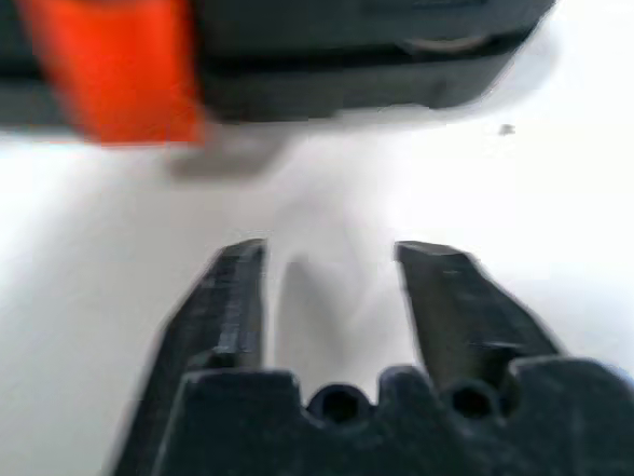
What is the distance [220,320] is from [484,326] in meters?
0.043

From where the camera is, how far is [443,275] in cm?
8.1

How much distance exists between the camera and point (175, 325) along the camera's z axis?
0.068m

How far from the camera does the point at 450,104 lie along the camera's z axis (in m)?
0.151

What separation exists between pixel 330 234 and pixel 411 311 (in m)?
0.039

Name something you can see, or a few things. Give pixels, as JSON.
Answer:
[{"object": "latch", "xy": [115, 62]}]

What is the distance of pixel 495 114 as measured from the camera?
0.155 meters

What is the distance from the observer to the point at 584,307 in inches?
4.98

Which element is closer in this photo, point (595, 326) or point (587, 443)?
point (587, 443)

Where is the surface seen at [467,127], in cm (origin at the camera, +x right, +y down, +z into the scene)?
(5.3, -3.9, 15.2)

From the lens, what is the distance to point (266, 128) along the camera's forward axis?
0.147m

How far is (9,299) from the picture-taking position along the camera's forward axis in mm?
118

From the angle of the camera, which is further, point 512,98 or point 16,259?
point 512,98

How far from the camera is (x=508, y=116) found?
0.155 metres

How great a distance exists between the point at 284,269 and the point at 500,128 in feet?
0.303

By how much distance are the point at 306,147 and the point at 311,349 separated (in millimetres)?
67

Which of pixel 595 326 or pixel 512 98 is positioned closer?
pixel 595 326

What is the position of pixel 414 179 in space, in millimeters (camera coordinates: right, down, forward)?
(32, -19, 142)
